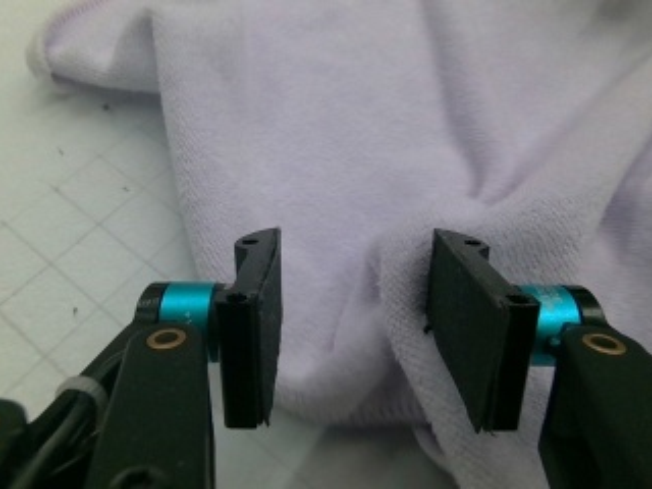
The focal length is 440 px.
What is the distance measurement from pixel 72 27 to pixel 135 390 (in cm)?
17.6

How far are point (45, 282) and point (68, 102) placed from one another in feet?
0.276

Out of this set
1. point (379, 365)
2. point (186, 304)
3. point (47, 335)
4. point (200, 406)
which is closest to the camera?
point (200, 406)

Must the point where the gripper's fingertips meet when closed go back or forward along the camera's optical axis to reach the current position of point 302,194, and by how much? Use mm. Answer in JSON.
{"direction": "forward", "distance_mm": 54}

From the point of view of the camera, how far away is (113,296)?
138 mm

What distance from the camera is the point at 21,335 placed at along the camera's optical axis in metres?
0.129

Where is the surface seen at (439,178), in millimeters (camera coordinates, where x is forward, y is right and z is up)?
(176, 45, 26)

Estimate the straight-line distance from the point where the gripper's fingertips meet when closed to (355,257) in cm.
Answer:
4.2

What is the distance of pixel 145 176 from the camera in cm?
16.4

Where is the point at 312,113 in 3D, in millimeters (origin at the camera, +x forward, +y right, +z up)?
(188, -6, 56)

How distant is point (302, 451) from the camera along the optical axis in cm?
12.1

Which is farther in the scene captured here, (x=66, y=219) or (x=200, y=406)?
(x=66, y=219)

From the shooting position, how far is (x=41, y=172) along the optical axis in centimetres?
16.1

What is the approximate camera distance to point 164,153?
0.561 feet

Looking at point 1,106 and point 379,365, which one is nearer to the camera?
point 379,365

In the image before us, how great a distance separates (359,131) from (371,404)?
0.383 feet

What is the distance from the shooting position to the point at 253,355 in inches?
2.93

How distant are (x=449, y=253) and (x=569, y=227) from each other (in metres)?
0.047

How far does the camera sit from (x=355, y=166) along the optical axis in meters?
0.177

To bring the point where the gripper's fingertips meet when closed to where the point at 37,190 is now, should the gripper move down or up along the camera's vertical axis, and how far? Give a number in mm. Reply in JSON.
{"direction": "up", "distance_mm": 27}

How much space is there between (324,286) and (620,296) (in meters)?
0.097

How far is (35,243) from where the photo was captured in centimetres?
14.5

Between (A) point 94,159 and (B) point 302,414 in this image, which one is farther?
(A) point 94,159

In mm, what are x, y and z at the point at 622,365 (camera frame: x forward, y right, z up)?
(66, 44, -18)

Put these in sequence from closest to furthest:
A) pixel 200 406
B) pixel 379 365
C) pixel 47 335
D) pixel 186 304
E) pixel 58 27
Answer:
1. pixel 200 406
2. pixel 186 304
3. pixel 379 365
4. pixel 47 335
5. pixel 58 27

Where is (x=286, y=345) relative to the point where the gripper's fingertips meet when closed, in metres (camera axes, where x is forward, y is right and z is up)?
(0.007, -0.017, -0.020)

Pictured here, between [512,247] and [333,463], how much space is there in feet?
0.251
